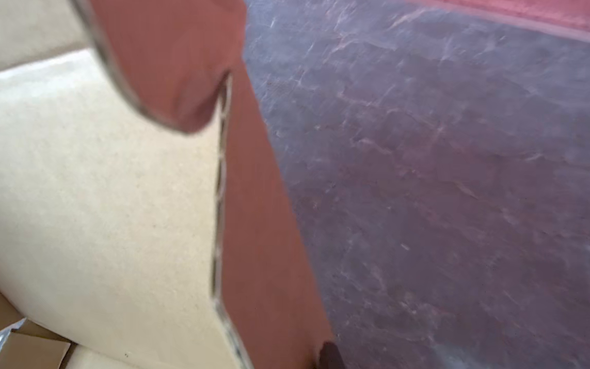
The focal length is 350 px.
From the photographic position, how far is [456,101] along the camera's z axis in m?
0.290

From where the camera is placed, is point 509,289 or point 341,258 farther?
point 341,258

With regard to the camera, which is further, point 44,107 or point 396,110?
point 396,110

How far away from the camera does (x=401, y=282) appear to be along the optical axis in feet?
0.775

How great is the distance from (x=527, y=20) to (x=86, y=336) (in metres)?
0.432

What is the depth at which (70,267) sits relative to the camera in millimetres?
179

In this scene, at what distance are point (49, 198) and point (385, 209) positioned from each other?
21.1 centimetres

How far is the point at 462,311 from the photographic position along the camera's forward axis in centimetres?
21.3

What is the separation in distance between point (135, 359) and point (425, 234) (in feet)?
0.710

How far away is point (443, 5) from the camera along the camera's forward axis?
35.4 centimetres

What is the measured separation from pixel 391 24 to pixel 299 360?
0.373 meters

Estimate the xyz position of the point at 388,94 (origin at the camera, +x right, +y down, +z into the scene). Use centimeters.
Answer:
(8.9, -8.0, 32.5)

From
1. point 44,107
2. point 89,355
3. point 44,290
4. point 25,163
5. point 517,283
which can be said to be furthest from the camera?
point 89,355

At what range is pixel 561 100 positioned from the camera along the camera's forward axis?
0.252 meters

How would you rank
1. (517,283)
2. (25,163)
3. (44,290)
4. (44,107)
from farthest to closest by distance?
(44,290) → (517,283) → (25,163) → (44,107)

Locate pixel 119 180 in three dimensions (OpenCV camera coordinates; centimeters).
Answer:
(-5.6, -0.1, 11.1)

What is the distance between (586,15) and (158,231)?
0.360m

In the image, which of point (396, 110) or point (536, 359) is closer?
point (536, 359)

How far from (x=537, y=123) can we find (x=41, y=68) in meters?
0.293

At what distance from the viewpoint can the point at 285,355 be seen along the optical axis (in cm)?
7.2

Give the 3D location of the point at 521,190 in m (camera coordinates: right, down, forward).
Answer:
(0.153, 0.003, 0.233)

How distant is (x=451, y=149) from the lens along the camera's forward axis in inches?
10.60

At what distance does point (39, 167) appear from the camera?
0.124 metres
